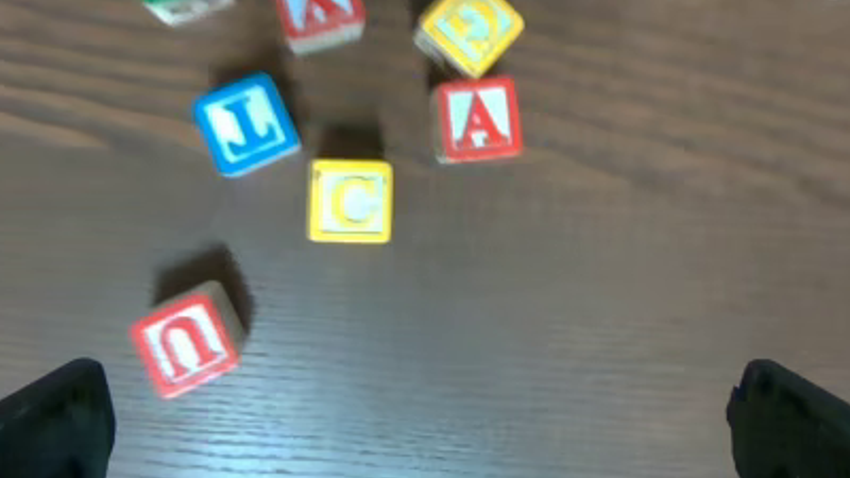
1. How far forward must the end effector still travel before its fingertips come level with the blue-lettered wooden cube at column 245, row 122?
Approx. 0.162 meters.
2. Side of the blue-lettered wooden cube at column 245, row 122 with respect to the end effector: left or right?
My answer: left.
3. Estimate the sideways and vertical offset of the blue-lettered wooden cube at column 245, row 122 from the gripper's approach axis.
You'd move 0.063 meters to the left and 0.028 meters down.
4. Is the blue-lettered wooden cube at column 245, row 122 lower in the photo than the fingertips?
No.
